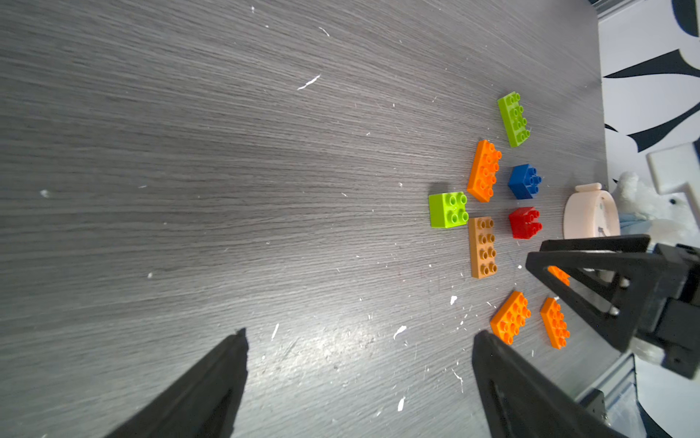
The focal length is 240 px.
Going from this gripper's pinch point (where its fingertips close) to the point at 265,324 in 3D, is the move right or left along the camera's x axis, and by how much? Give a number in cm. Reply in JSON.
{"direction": "left", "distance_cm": 6.1}

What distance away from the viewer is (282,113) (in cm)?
18.1

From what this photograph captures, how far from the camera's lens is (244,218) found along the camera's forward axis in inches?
6.48

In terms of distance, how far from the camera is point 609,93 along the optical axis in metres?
0.589

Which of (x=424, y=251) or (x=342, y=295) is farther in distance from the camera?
(x=424, y=251)

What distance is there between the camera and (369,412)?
205mm

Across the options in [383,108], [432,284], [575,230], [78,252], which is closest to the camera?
[78,252]

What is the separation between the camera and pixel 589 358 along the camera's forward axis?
434 mm

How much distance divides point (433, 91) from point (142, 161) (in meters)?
0.260

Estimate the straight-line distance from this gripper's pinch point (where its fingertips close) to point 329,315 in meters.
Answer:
0.102

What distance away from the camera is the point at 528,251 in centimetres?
34.8

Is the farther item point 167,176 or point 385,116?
point 385,116

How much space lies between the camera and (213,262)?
0.154 metres

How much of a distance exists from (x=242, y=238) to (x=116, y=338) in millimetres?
77

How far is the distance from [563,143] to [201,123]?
53.9 cm

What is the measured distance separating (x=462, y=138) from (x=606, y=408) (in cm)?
57.3

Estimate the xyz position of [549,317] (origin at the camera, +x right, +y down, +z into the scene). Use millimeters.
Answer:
(281, 143, 352)

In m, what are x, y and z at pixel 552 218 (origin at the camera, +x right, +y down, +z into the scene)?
(0.315, 0.011, 0.390)

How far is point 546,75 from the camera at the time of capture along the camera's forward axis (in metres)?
0.409

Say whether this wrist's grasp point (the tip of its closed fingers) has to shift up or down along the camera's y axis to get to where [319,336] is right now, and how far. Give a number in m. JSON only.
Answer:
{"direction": "down", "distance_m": 0.039}

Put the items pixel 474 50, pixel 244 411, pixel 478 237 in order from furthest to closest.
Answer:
1. pixel 474 50
2. pixel 478 237
3. pixel 244 411

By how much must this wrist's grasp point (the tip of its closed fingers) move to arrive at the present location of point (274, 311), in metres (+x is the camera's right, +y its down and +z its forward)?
(-0.057, 0.015, 0.076)

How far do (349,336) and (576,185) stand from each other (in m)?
0.488

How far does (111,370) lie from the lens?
0.421ft

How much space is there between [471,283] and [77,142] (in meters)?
0.336

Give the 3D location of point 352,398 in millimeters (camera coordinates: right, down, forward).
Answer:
(-3, 142, 197)

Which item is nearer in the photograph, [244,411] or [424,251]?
[244,411]
